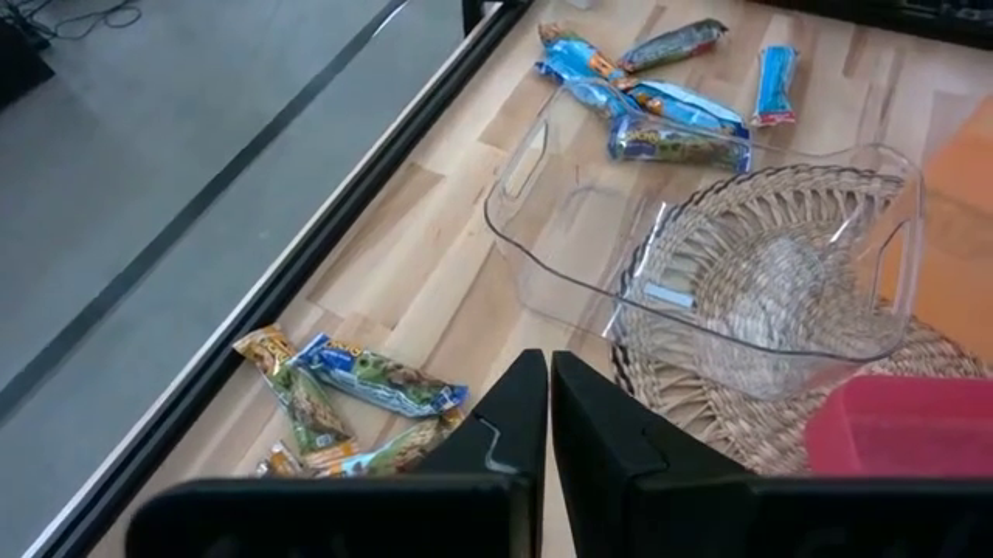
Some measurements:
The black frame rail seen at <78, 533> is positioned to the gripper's left.
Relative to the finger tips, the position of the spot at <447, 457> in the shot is lower.
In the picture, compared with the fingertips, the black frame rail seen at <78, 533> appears lower.
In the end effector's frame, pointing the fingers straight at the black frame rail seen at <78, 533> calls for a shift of 29.7 cm left and 21.9 cm down.
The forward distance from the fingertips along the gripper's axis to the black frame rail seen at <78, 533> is 16.2 cm.
